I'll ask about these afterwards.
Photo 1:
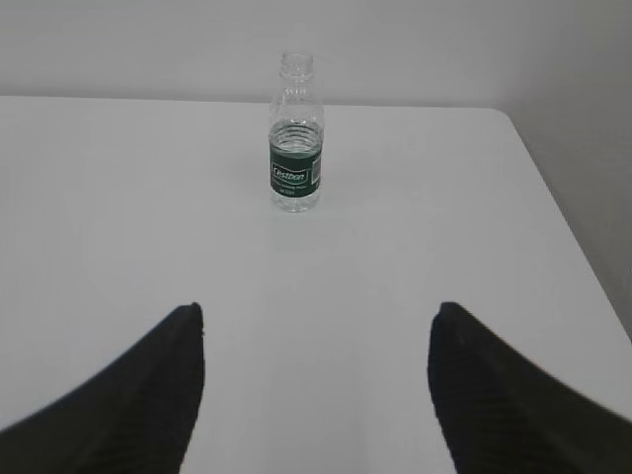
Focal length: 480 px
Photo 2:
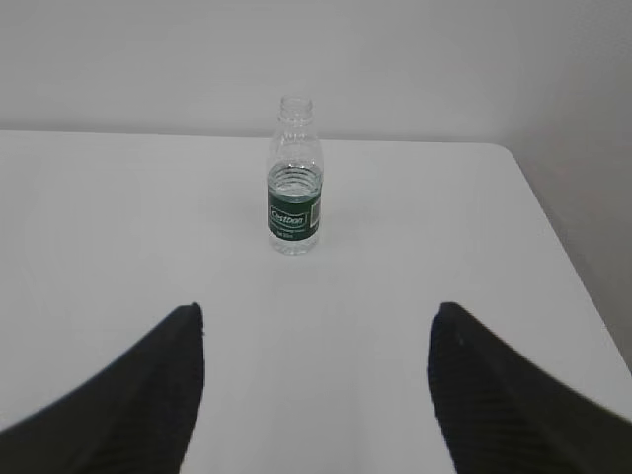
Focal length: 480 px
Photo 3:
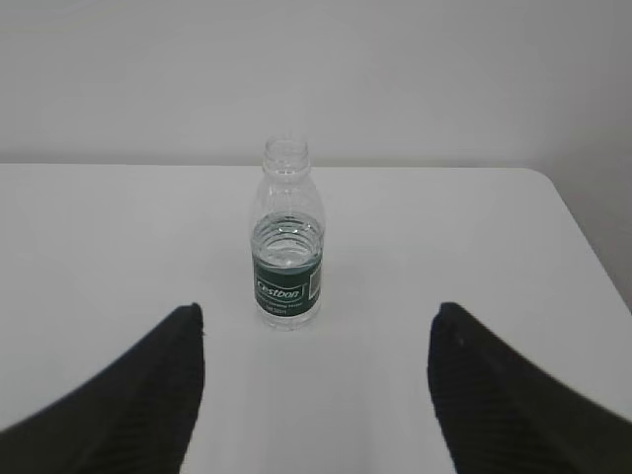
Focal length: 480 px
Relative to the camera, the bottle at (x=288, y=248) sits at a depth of 369 mm.
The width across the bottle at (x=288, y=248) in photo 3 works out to 56 mm.
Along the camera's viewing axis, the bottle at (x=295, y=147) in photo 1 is 500 mm out.
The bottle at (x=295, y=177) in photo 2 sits 482 mm from the camera.
